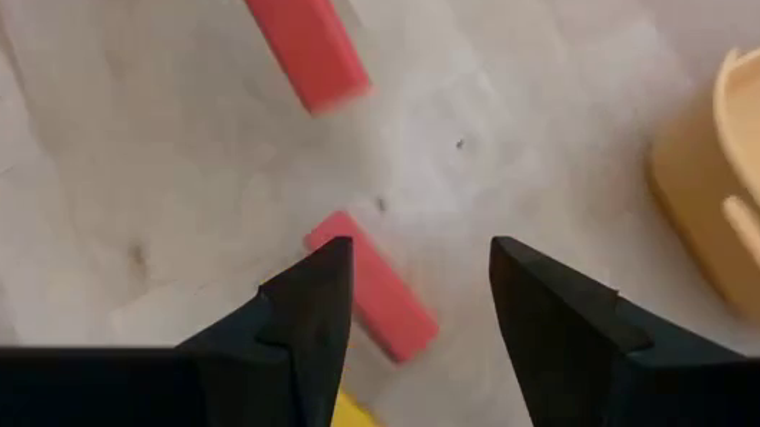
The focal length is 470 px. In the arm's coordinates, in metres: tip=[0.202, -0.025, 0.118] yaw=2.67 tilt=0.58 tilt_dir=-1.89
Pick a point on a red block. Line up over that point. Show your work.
Red block: pixel (372, 285)
Spot straight below the gripper: (427, 263)
Offset right in the picture: about -0.026 m
Offset up in the picture: about -0.011 m
Picture right, in the arm's axes = (cos(yaw), sin(yaw)) = (cos(2.67), sin(2.67)) = (-0.891, 0.454)
Picture up, in the arm's axes = (-sin(yaw), cos(yaw)) = (-0.454, -0.891)
Move = offset right * picture right + offset up * picture up = -0.026 * (-0.891, 0.454) + (-0.011) * (-0.454, -0.891) = (0.028, -0.002) m
Target = tip + move = (0.202, -0.025) + (0.028, -0.002) = (0.230, -0.027) m
Length of the move = sqrt(0.028^2 + (-0.002)^2) = 0.028 m
Lined up before the move (within 0.02 m)? 0.028 >= 0.02, so no
